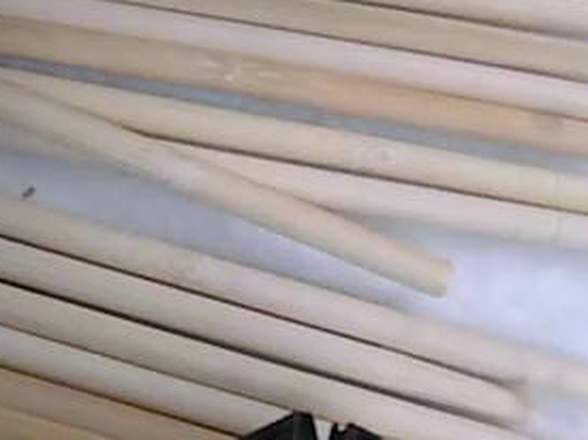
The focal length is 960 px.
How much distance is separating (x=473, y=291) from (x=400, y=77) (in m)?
0.038

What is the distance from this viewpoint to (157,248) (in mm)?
155

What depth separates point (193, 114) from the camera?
16.3cm

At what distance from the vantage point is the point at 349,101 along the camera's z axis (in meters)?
0.164

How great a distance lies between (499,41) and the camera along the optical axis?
0.164 metres

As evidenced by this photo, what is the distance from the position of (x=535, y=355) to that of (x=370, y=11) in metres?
0.064

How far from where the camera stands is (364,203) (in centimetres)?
15.8

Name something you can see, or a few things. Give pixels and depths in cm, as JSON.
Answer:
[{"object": "loose chopsticks", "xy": [189, 178], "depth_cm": 15.9}]

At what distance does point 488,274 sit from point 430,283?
0.045ft

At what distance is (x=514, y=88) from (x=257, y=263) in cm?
5.1

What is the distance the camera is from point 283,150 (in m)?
0.159

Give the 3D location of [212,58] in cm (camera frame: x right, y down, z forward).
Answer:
(-1.3, -2.7, 16.5)

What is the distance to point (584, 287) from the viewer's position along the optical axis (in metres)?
0.161

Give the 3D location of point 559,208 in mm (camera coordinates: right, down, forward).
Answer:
(44, -2, 158)

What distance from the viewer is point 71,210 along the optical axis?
162 millimetres
